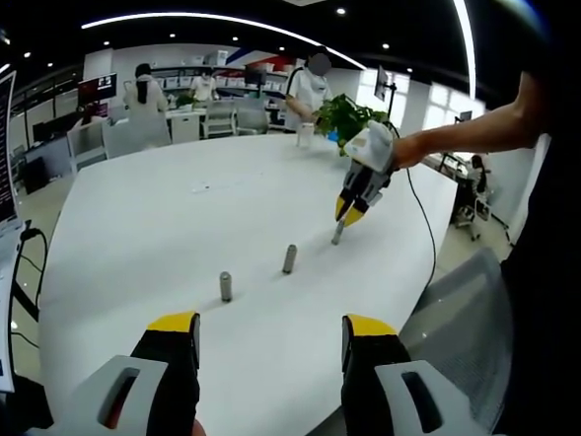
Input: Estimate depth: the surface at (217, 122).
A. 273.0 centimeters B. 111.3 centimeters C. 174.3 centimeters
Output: A
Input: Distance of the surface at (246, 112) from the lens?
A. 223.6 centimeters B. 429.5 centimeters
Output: A
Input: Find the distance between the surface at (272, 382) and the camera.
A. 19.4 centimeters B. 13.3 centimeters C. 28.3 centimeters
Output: A
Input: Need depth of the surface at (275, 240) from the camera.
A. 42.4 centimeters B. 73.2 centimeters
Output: A
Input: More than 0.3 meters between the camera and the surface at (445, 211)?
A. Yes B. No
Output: A
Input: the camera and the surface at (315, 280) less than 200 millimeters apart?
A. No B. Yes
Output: A
